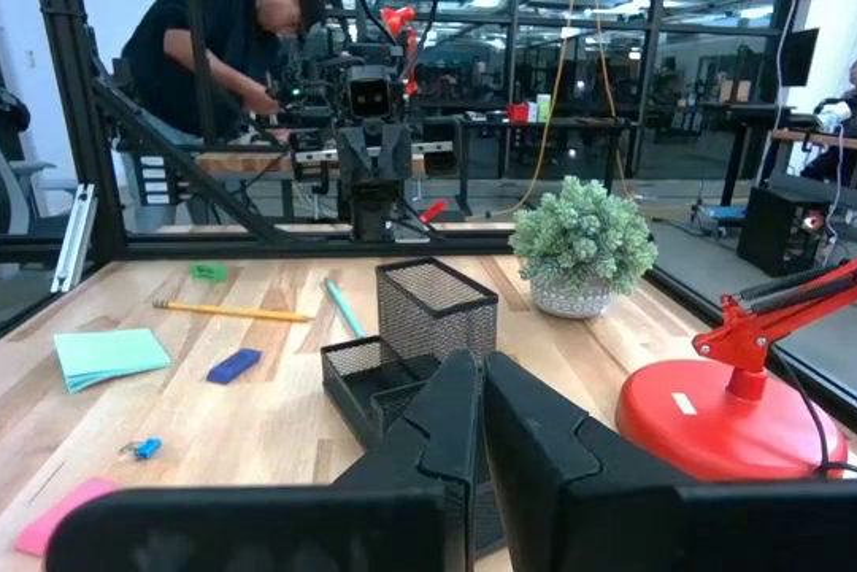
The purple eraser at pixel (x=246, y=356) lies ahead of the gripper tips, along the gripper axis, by 0.33m.
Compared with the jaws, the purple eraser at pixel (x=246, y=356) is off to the left.
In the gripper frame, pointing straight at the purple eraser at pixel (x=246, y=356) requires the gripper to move down.
